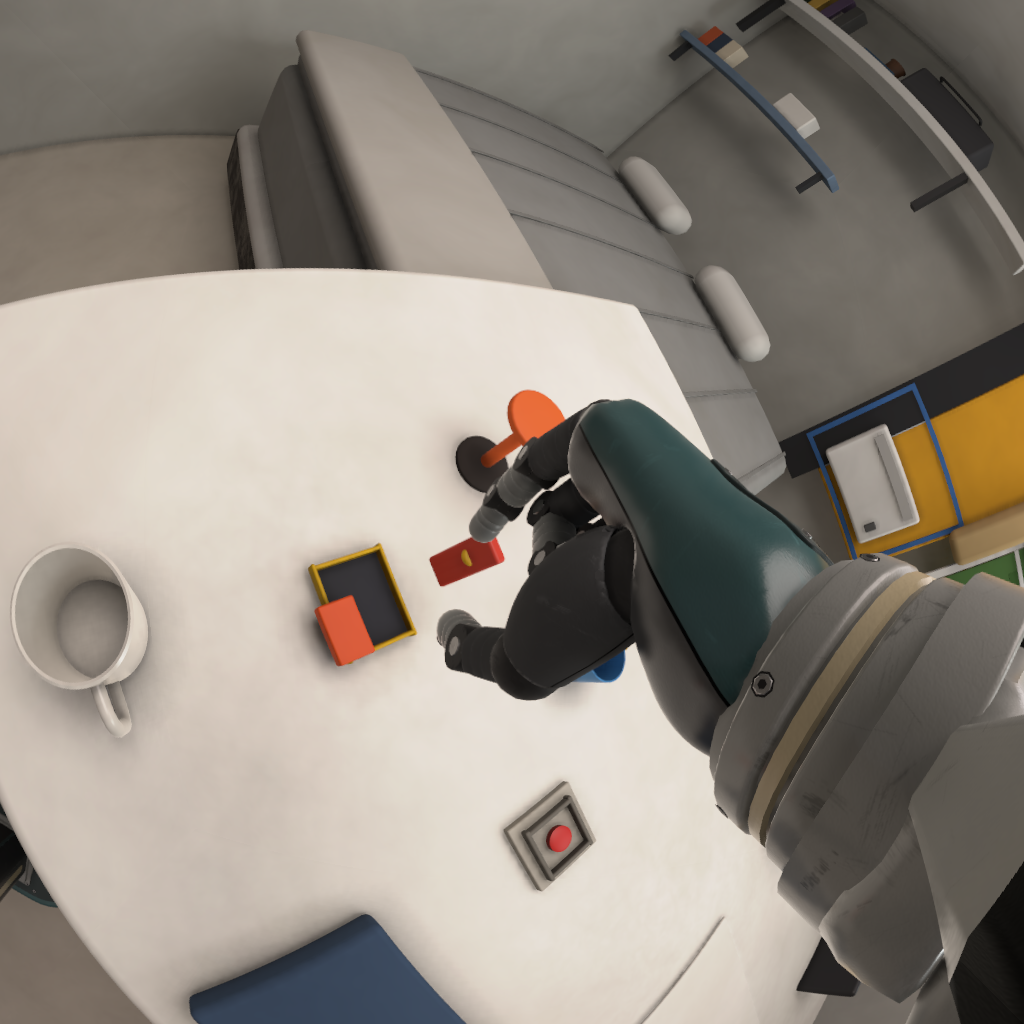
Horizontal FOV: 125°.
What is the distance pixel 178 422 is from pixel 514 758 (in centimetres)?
46.7

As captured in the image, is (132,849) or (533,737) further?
(533,737)

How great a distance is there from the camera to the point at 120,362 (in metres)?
0.318

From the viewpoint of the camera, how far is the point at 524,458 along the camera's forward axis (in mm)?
178

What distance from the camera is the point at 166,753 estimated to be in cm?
25.9

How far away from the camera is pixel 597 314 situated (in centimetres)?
85.2

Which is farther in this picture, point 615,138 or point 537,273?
point 615,138

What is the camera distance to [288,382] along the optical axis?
0.428 m

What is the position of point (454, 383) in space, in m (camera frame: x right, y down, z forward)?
(-0.071, -0.160, 0.564)

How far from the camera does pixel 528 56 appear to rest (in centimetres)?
153.2

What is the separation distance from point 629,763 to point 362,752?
35.2 cm

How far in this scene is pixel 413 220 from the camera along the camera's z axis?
0.718 metres

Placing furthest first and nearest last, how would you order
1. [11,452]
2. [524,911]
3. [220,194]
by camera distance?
1. [220,194]
2. [524,911]
3. [11,452]

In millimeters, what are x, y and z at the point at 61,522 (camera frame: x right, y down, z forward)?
(-367, 9, 256)

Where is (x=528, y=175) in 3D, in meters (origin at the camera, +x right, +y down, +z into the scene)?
(0.052, -1.058, 1.210)

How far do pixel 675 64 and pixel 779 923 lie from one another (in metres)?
3.691

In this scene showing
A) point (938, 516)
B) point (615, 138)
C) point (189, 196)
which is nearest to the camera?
point (189, 196)

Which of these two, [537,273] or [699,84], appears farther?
[699,84]

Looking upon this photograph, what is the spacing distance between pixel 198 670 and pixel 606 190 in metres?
2.054

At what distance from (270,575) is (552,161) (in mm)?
1730

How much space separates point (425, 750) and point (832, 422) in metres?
2.299

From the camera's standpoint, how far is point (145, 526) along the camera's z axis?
0.306 metres

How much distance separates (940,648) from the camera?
0.127ft
